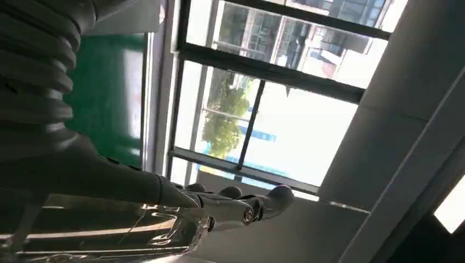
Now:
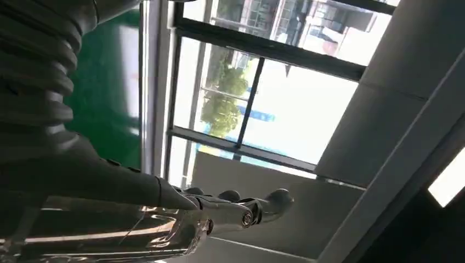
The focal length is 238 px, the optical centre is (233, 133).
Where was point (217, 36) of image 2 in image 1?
[219, 59]
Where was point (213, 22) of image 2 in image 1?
[215, 46]
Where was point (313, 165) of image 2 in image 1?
[315, 187]
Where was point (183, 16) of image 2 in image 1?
[186, 41]
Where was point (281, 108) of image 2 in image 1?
[281, 129]
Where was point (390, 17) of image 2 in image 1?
[386, 40]
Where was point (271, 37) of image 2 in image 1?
[271, 59]
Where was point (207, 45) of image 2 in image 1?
[209, 68]
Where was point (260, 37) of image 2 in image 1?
[260, 61]
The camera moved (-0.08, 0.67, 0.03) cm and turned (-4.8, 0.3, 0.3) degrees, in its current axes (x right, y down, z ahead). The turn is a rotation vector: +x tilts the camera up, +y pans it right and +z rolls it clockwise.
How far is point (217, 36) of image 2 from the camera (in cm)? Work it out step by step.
Same point in image 1: (219, 59)
Lens distortion: small
With the camera's turn undone = (219, 59) rotated by (4.8, -0.3, -0.3) degrees = (217, 37)
Parallax in y = 37 - 36 = 1 px, too small to triangulate
Depth by eye ≈ 263.0 cm
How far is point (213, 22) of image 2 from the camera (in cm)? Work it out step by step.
Same point in image 1: (215, 46)
Lens distortion: small
With the camera's turn undone = (215, 46) rotated by (4.8, -0.3, -0.3) degrees = (213, 23)
Parallax in y = 23 - 22 = 1 px, too small to triangulate
Depth by eye ≈ 260.6 cm
